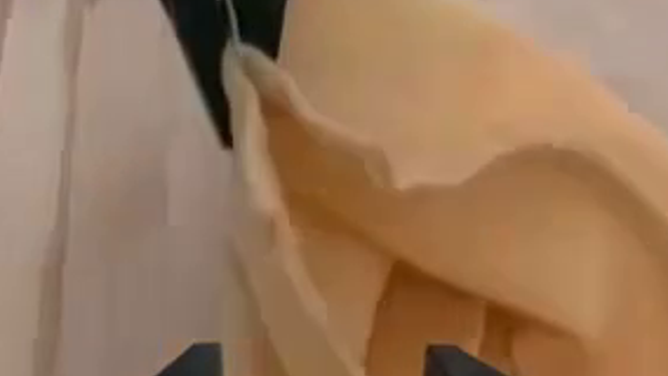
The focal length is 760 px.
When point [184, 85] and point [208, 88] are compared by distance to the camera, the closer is point [208, 88].
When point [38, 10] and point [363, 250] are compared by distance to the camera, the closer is point [363, 250].
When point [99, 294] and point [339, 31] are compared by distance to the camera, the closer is point [339, 31].
